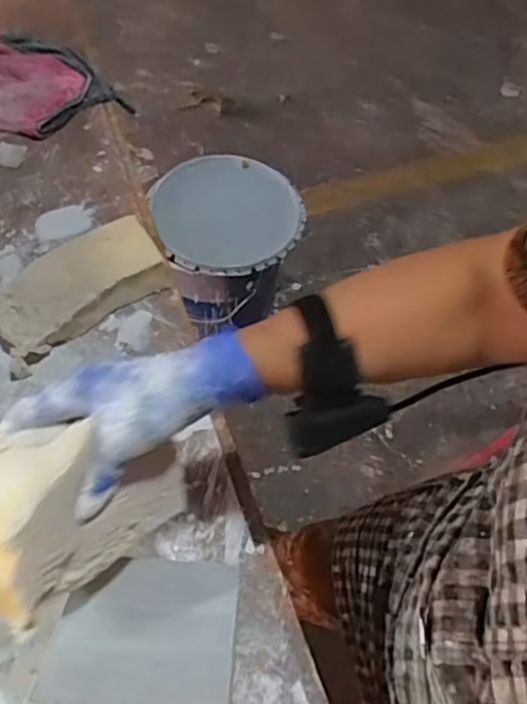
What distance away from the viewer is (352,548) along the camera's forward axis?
2.192ft

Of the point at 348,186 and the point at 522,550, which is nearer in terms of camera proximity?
the point at 522,550

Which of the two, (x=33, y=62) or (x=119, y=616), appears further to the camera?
(x=33, y=62)

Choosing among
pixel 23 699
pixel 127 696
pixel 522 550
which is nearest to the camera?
pixel 522 550

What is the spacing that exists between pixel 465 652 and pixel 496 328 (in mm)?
176

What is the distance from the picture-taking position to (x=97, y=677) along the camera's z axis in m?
0.363

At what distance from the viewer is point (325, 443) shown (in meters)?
0.420

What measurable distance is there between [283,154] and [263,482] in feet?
3.205

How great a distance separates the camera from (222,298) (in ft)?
3.984

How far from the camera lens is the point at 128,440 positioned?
0.354 metres

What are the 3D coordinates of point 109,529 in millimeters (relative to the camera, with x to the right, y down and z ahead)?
(-94, 107, 380)

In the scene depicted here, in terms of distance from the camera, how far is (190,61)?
193.4cm

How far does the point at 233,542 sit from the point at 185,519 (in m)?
0.046

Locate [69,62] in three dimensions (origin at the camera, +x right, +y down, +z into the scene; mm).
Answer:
(-270, -402, 808)

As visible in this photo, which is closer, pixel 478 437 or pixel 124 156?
pixel 124 156

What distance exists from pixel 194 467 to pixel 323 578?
30.8 centimetres

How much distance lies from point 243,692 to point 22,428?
276mm

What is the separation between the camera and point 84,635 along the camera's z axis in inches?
15.12

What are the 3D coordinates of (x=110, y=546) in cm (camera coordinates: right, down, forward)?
(-9.5, 11.9, 38.6)

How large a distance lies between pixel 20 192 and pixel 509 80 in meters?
1.536

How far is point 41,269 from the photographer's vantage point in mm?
613

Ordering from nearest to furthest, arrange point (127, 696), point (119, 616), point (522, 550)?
point (522, 550), point (127, 696), point (119, 616)

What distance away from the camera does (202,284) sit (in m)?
1.194
